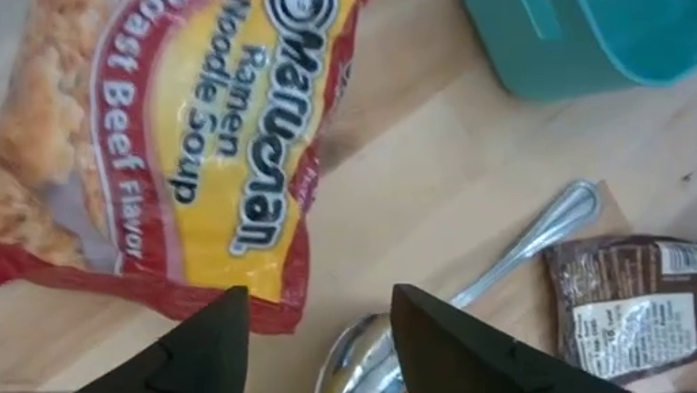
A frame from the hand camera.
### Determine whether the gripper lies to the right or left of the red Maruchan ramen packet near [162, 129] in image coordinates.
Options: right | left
right

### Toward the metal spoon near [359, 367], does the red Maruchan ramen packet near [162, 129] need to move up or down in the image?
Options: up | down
down

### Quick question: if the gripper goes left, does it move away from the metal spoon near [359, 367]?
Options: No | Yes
Yes

